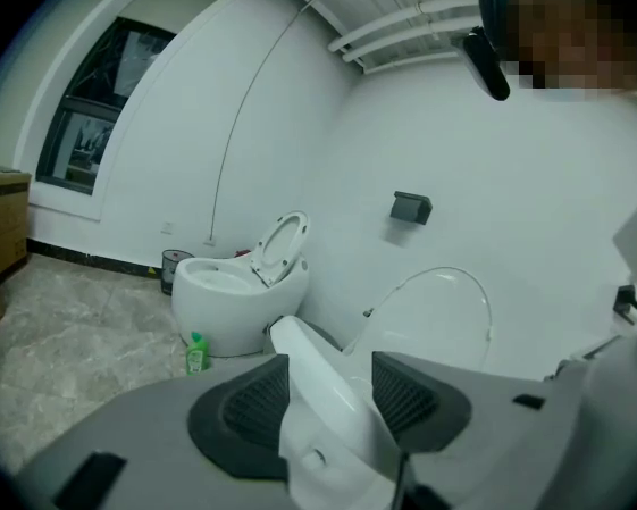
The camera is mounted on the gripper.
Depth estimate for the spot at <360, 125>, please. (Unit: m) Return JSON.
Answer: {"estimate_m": 1.213}
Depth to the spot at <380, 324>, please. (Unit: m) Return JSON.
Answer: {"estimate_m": 0.485}
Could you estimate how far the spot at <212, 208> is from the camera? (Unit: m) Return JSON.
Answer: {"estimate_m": 1.174}
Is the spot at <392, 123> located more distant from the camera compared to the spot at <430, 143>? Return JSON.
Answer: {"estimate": true}
